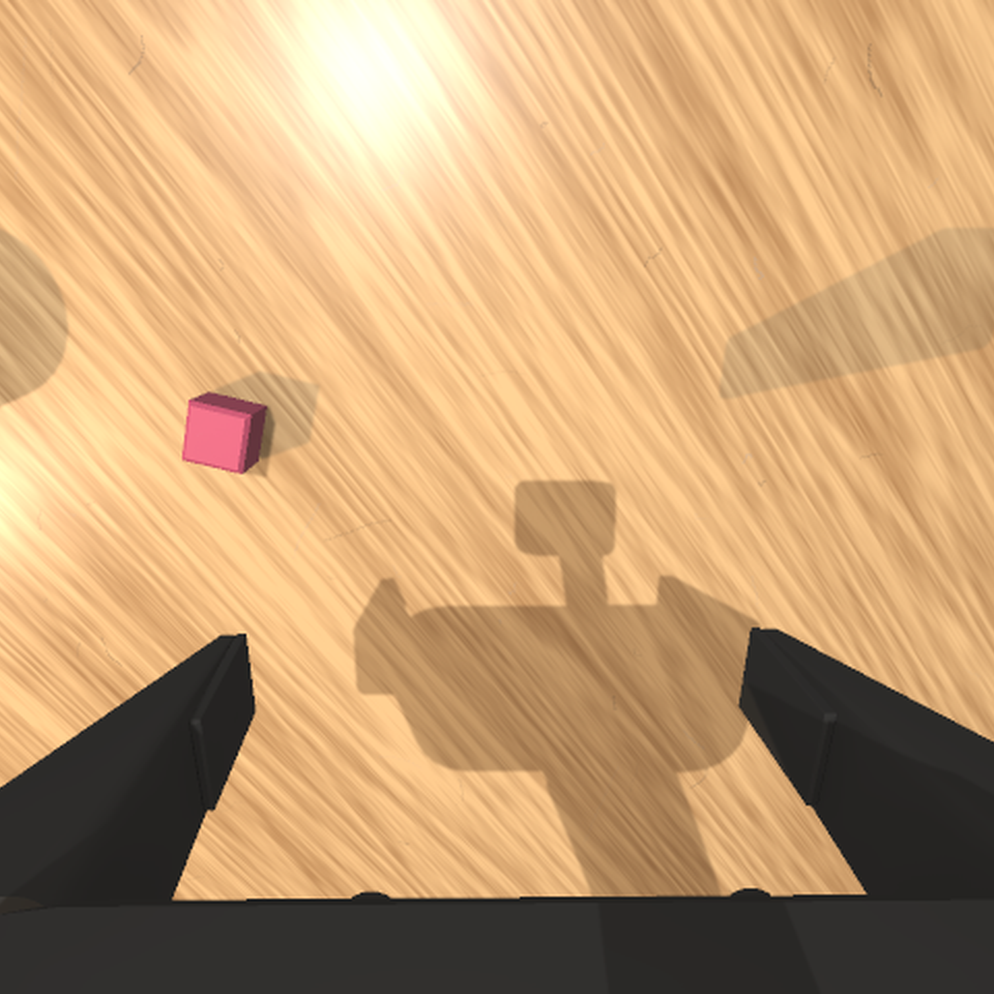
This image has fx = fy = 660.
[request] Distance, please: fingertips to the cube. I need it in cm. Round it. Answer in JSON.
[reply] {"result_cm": 13}
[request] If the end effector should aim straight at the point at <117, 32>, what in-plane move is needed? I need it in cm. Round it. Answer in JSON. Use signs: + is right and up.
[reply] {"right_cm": -11, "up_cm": 14}
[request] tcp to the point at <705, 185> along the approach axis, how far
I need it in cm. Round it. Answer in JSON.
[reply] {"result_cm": 12}
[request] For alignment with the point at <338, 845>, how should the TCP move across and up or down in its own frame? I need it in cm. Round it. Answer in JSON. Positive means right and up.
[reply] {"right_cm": -6, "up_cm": -17}
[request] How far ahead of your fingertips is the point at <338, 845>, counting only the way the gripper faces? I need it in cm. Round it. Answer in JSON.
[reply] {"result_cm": 12}
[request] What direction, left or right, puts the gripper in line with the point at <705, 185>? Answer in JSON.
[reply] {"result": "right"}
